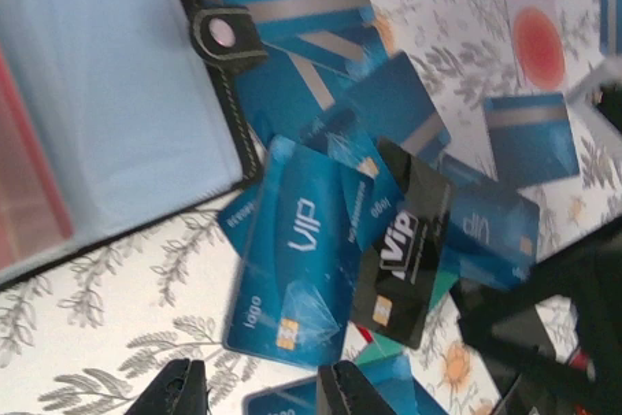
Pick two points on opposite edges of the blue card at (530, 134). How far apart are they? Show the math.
Actual size ≈ 5.2 cm
Opposite edges: (523, 96), (540, 182)
Size in pixels = √((540 - 523)² + (182 - 96)²) = 88 px
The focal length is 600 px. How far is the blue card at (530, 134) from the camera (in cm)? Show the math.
Distance = focal length × actual size / size in pixels = 600 × 5.2 / 88 = 35.5 cm
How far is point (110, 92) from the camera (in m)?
0.20
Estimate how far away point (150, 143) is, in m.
0.20
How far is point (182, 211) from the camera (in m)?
0.22
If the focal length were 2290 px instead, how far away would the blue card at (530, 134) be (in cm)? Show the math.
Distance = focal length × actual size / size in pixels = 2290 × 5.2 / 88 = 135.3 cm
